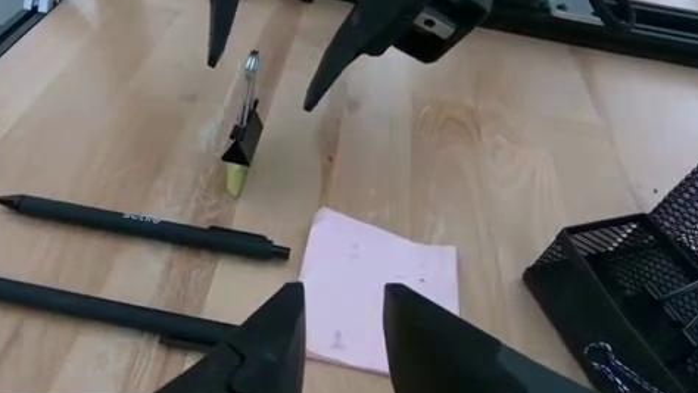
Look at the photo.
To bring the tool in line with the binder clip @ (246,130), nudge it left.
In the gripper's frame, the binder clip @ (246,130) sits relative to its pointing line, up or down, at 1.3 cm up.
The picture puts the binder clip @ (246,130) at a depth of 24.0 cm.
